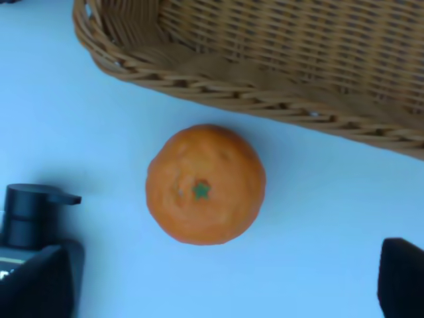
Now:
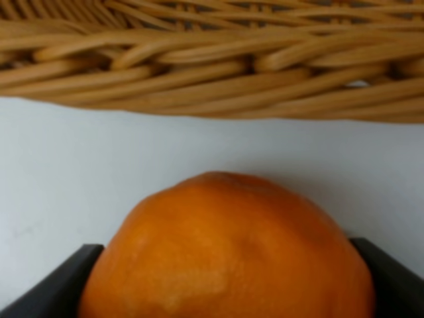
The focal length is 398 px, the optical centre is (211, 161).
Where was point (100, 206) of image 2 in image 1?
[118, 124]
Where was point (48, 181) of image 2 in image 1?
[88, 106]
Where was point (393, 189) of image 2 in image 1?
[269, 133]
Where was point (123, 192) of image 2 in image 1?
[131, 118]
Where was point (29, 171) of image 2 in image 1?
[77, 99]
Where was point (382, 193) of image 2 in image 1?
[264, 135]
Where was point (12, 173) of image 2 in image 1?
[66, 99]
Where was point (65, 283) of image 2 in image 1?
on the gripper
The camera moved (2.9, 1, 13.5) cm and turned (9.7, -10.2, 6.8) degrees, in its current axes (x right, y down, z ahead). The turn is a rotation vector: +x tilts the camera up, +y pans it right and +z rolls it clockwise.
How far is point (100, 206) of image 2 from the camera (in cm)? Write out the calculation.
Same point in image 1: (118, 124)
Lens distortion: small
Without the rotation = (118, 124) rotated by (-9.7, 10.2, -6.8) degrees = (191, 199)
Disparity in x = 191 − 100 = 91 px
Pixels from centre = 191 − 211 = -20 px
Depth = (focal length × move right − pixels from centre × move ahead) ÷ disparity = (398 × 2.9 − (-20) × 13.5) ÷ 91 = (1154.2 − (-270)) ÷ 91 = 1424.2 ÷ 91 = 15.7 cm
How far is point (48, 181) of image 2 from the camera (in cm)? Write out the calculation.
Same point in image 1: (88, 106)
Lens distortion: small
Without the rotation = (88, 106) rotated by (-9.7, 10.2, -6.8) degrees = (161, 185)
Disparity in x = 161 − 48 = 113 px
Pixels from centre = 161 − 211 = -50 px
Depth = (focal length × move right − pixels from centre × move ahead) ÷ disparity = (398 × 2.9 − (-50) × 13.5) ÷ 113 = (1154.2 − (-675)) ÷ 113 = 1829.2 ÷ 113 = 16.2 cm
